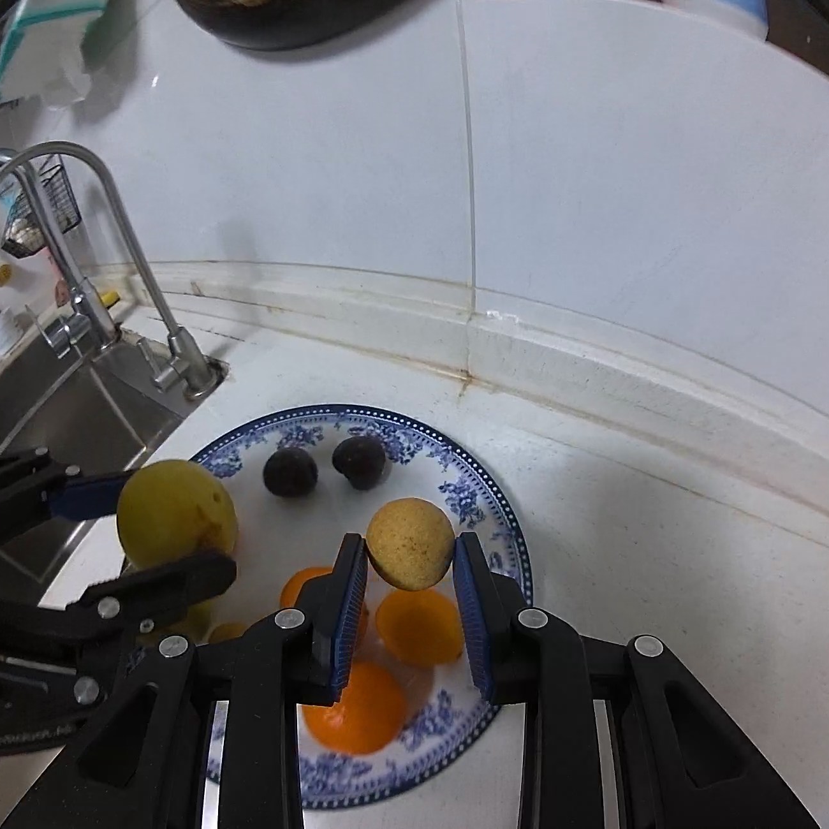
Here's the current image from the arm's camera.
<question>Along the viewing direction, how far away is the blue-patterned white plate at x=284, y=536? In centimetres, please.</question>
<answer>19.5 centimetres from the camera.</answer>
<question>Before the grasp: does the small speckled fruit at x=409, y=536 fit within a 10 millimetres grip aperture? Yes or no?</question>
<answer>no</answer>
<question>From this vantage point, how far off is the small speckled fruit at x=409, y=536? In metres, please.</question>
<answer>It's roughly 0.110 metres from the lens.</answer>
